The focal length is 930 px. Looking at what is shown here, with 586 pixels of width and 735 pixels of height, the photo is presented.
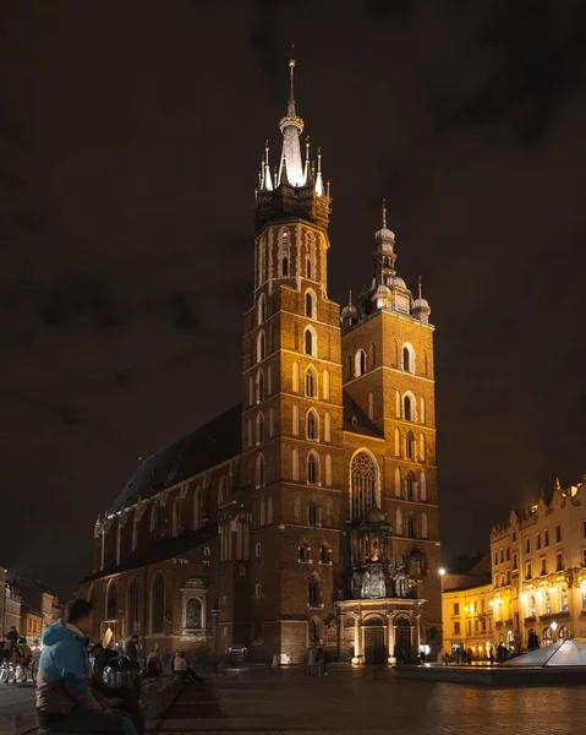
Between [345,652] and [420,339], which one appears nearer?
[345,652]

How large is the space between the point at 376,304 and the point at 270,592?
22108mm

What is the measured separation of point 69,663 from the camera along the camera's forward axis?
649cm

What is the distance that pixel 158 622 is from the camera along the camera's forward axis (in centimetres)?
6050

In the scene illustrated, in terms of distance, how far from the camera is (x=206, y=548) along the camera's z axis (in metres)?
60.0

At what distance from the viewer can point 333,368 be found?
58375mm

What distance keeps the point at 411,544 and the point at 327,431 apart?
369 inches

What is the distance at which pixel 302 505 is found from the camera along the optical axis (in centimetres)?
5469

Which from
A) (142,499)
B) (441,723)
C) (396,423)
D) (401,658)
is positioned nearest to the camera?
(441,723)

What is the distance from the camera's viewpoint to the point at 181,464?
7488 cm

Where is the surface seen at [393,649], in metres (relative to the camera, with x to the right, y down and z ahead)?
(5.43, 15.27, 50.31)

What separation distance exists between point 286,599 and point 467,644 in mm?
30441

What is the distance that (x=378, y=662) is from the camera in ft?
164

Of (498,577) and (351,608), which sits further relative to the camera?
(498,577)

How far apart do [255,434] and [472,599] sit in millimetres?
29158

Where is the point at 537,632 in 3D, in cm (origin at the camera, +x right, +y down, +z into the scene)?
(1531, 1657, 5812)

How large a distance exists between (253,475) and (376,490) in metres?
7.96

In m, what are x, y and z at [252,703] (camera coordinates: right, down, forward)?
(-0.86, 7.17, 19.83)

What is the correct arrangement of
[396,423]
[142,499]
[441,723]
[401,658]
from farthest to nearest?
1. [142,499]
2. [396,423]
3. [401,658]
4. [441,723]

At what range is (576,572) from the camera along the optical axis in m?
52.8

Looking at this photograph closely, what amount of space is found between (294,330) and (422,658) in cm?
2066

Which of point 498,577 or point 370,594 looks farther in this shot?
point 498,577

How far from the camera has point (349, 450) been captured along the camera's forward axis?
58312 millimetres
